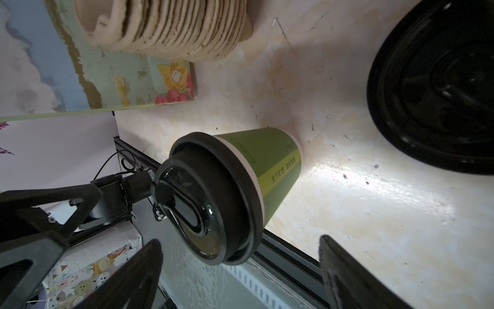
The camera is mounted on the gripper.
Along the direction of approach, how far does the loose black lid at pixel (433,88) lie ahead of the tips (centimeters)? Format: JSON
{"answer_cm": 4.7}

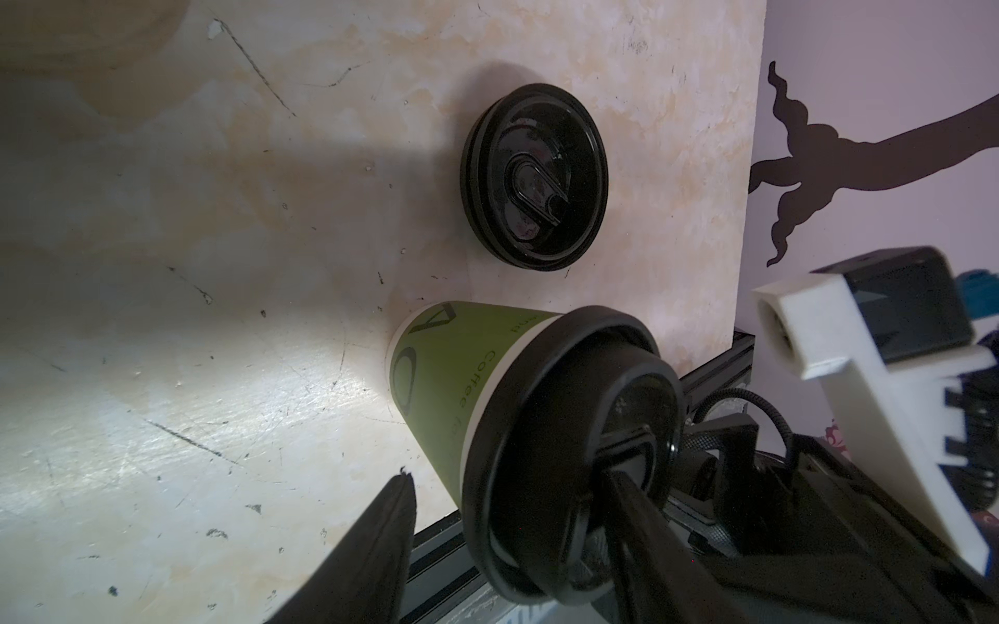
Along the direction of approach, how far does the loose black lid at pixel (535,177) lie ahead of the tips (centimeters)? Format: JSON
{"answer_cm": 15.0}

